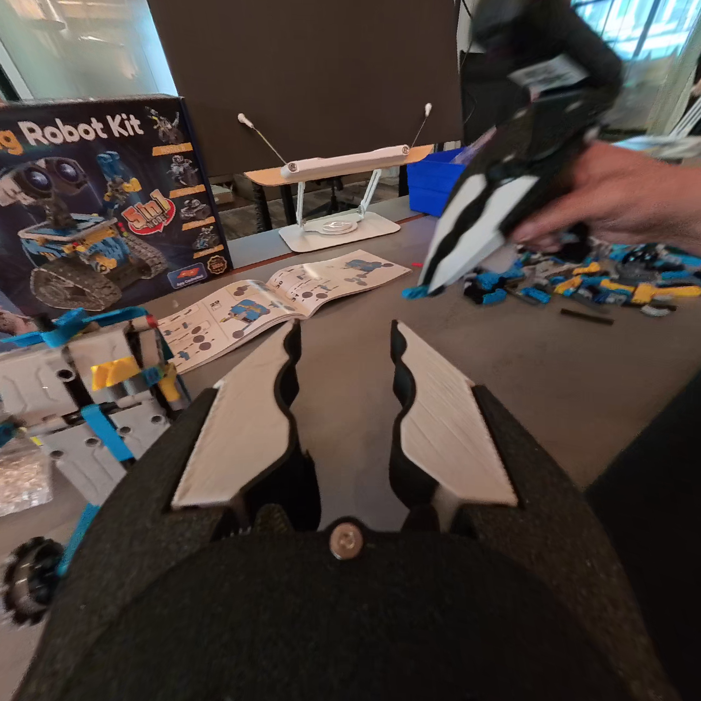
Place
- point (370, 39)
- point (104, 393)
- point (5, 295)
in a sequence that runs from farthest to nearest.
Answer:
point (370, 39) → point (5, 295) → point (104, 393)

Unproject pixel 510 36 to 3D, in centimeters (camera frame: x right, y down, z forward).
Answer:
(9.4, -18.4, 17.2)

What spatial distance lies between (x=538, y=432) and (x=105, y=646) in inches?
9.87

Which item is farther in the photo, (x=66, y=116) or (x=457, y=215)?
(x=66, y=116)

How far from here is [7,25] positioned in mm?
2215

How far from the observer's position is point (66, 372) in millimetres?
146

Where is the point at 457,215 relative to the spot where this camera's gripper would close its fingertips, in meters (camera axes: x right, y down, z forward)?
(0.089, -0.097, 0.091)

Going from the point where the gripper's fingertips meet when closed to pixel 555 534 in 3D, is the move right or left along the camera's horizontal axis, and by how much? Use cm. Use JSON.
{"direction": "right", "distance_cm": 3.9}

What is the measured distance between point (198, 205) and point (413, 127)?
0.366 meters

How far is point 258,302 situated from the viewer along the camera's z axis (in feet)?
1.210

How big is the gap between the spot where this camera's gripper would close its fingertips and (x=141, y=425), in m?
0.131

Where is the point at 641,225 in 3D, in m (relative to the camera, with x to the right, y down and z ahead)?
(0.217, -0.093, 0.219)

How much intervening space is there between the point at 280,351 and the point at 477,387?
0.069 metres

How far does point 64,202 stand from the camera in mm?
323

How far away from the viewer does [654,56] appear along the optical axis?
4.160 metres

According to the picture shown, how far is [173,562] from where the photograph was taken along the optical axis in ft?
0.170

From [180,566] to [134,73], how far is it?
163.33 inches

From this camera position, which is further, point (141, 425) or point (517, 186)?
point (517, 186)

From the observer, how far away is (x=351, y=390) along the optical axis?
268 mm

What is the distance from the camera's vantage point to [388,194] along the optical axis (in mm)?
3402

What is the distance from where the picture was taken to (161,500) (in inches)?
2.42

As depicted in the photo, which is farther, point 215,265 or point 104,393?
point 215,265

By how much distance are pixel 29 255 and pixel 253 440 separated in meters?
0.436

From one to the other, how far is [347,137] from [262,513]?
54.2 cm

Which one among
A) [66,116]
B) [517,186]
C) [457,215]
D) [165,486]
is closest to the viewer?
[165,486]

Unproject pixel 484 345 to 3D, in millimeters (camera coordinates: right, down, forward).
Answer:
(137, -5, 300)

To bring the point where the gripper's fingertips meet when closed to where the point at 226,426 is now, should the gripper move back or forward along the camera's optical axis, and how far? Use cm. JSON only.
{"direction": "back", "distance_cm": 7.4}
